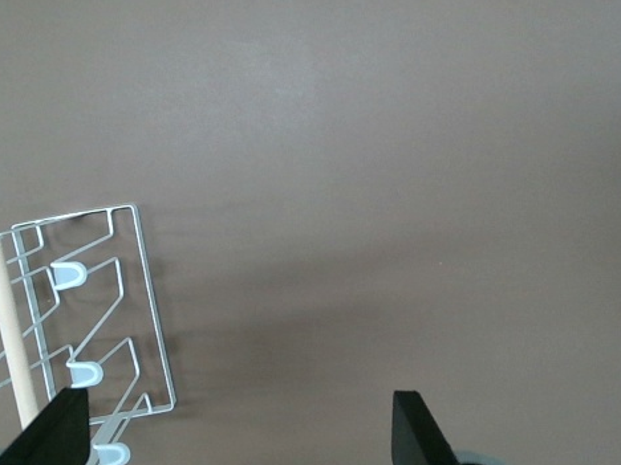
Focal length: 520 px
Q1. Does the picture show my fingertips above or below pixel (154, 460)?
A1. Above.

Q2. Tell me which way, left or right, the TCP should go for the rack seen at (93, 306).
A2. Left.

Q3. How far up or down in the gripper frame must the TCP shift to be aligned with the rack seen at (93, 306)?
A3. Down by 7.9 cm.

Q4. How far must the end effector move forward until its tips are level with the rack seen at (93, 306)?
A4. 37.3 cm.

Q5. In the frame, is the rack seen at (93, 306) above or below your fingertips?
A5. Above.

